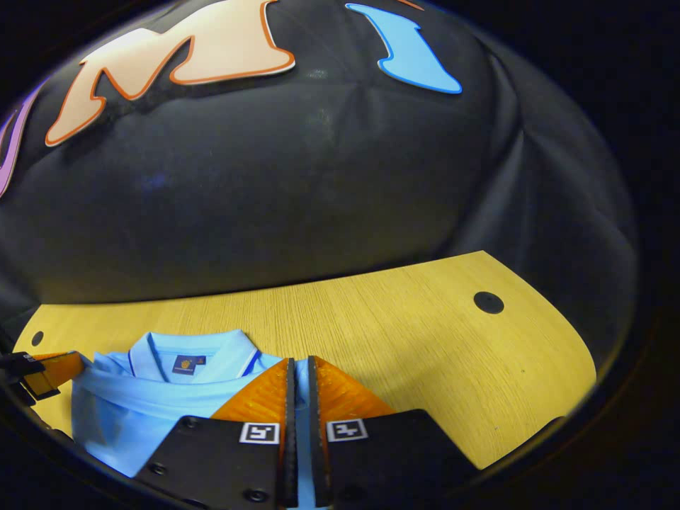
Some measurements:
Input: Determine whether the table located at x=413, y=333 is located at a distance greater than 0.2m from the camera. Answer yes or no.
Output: Yes.
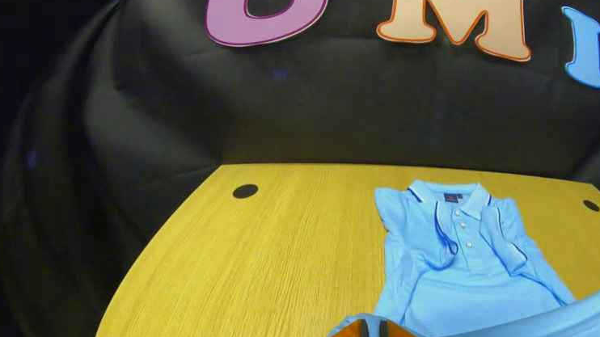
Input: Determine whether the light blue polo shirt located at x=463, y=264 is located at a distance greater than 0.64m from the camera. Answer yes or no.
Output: No.
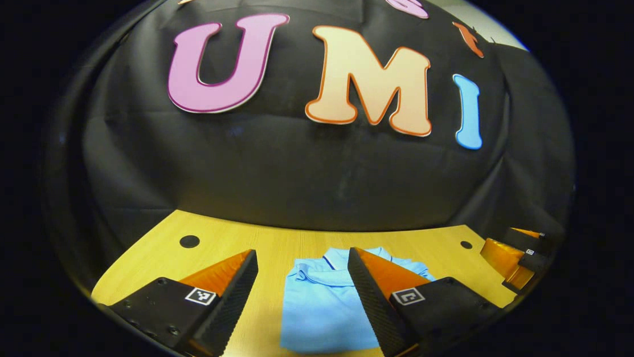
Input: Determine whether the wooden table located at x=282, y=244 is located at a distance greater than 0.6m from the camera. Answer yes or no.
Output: No.
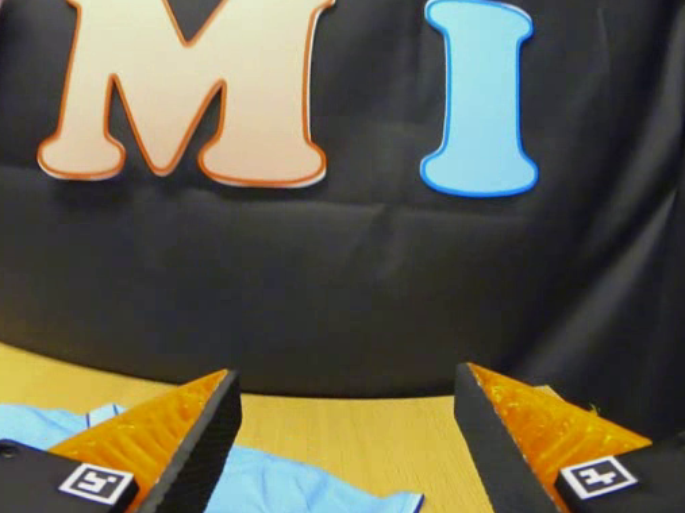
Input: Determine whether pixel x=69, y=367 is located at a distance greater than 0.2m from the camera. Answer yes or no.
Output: Yes.
